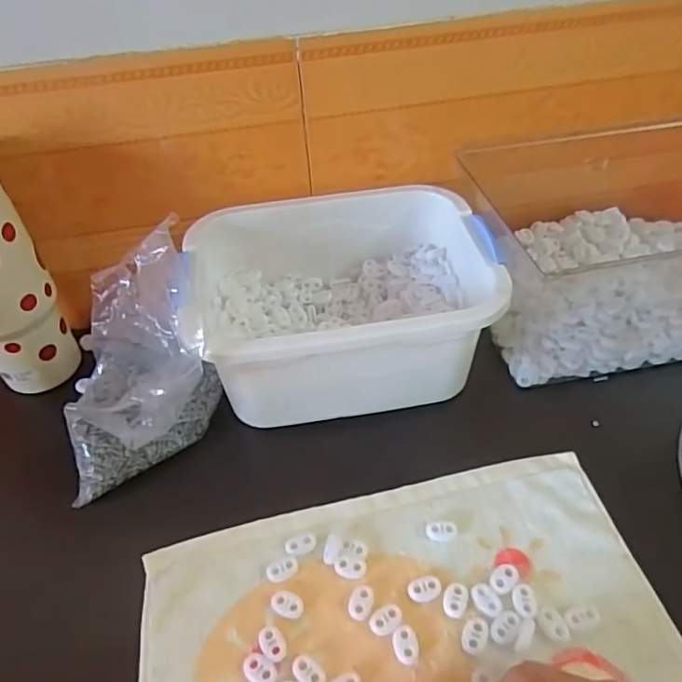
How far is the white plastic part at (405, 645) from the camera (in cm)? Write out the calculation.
Edges: (401, 625), (409, 665)
True size ~ 2.6 cm
Size in the image = sqrt((409 - 401)**2 + (665 - 625)**2) = 41 px
Focal length ~ 550 px
Distance = focal length * true size / size in the image = 550 * 2.6 / 41 = 34.9 cm
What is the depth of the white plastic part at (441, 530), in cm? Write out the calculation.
Edges: (425, 531), (457, 531)
True size ~ 2.3 cm
Size in the image = 457 - 425 = 32 px
Distance = focal length * true size / size in the image = 550 * 2.3 / 32 = 39.5 cm
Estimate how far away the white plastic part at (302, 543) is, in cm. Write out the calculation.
Edges: (284, 549), (316, 540)
True size ~ 2.4 cm
Size in the image = sqrt((316 - 284)**2 + (549 - 540)**2) = 33 px
Distance = focal length * true size / size in the image = 550 * 2.4 / 33 = 40.0 cm
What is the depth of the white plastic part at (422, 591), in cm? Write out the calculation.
Edges: (407, 589), (441, 589)
True size ~ 2.3 cm
Size in the image = 441 - 407 = 34 px
Distance = focal length * true size / size in the image = 550 * 2.3 / 34 = 37.2 cm
